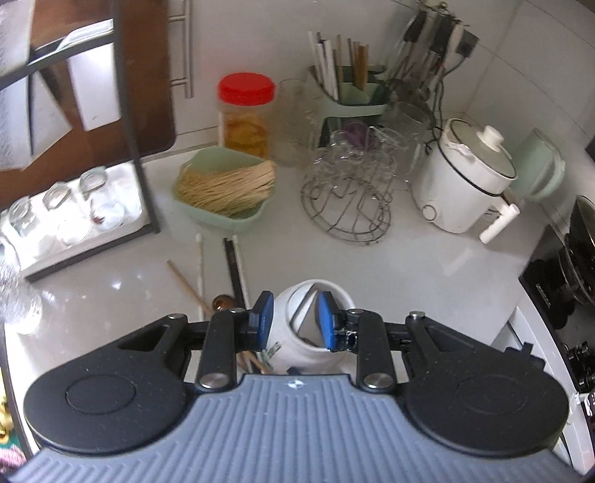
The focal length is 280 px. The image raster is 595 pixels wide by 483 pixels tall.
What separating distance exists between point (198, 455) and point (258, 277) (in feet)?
1.14

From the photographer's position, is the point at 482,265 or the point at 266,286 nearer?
the point at 266,286

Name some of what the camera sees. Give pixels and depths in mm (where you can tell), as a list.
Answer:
- green utensil holder [350, 93]: 486 mm
- white cooker [465, 178]: 417 mm
- wire glass rack [348, 208]
- red-lidded jar [245, 112]: 390 mm
- wooden stick [186, 284]: 346 mm

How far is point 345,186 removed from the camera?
0.52 meters

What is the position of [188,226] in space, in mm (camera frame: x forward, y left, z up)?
(403, 165, 11)

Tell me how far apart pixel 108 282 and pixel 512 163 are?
2.400 feet

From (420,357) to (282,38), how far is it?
50.1 centimetres

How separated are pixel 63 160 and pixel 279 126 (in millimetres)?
367

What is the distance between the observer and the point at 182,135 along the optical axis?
0.47m

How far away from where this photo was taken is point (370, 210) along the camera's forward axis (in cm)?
49.9

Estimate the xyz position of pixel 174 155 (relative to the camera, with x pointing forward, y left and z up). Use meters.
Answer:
(0.490, 0.237, 0.151)

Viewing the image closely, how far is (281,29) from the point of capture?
1.253ft

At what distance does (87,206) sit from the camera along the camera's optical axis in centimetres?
32.4

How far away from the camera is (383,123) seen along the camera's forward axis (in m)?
0.52

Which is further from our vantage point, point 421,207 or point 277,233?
point 421,207

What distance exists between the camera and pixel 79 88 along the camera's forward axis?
177mm

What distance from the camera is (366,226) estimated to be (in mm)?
476

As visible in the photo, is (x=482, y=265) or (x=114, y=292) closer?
(x=114, y=292)
